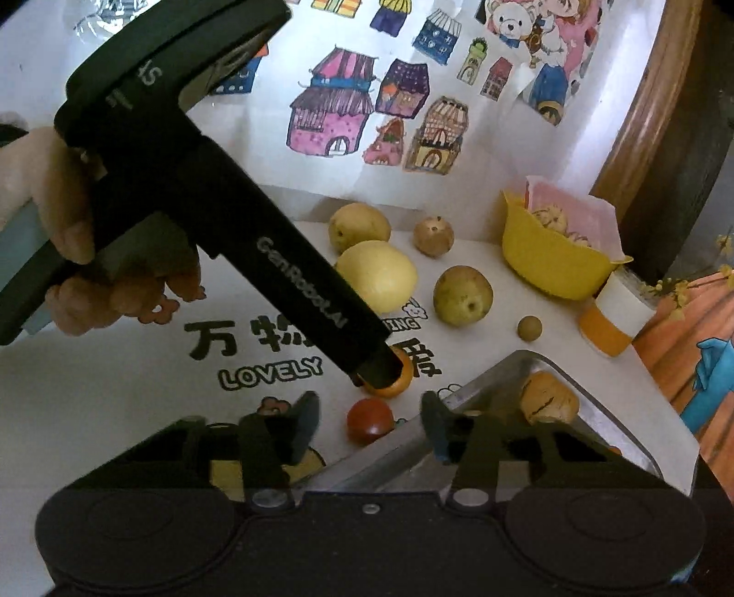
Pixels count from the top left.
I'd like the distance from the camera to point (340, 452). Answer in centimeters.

16.9 centimeters

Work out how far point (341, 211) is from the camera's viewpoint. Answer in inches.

12.3 inches

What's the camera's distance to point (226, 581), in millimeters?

35 millimeters

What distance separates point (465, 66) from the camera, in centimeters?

30.3 centimeters

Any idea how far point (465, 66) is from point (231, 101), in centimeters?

25.6 centimeters

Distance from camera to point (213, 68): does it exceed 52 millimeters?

yes

